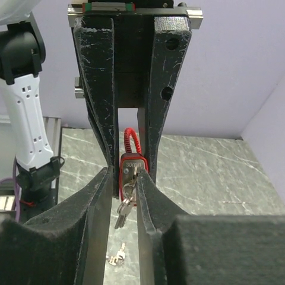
Estimate how much forward motion is left before the fingertips come level with the lock at pixel (133, 162). (Unit: inches)
-> 0.7 inches
